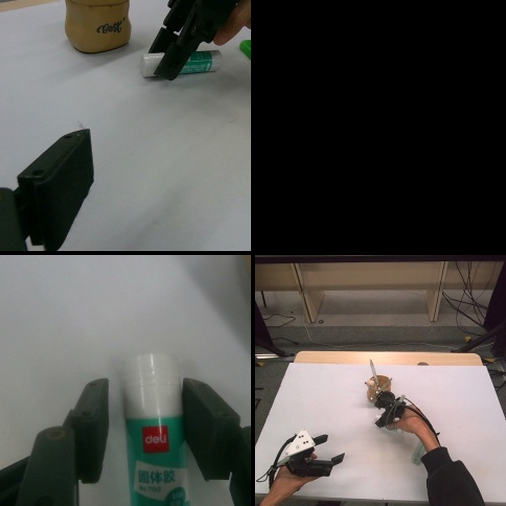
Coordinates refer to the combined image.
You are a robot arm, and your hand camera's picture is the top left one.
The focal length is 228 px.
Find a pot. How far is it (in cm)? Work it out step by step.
Pixel: (97, 26)
Edges: (65, 26), (130, 26)
Apparent size = 130 - 65 = 65 px
Actual size ~ 7.9 cm
Depth = focal length * actual size / apparent size = 228 * 7.9 / 65 = 27.7 cm
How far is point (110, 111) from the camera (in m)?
0.225
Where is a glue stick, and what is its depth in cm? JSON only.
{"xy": [200, 62], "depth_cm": 26.7}
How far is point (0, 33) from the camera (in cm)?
30.5
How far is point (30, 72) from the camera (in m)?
0.254
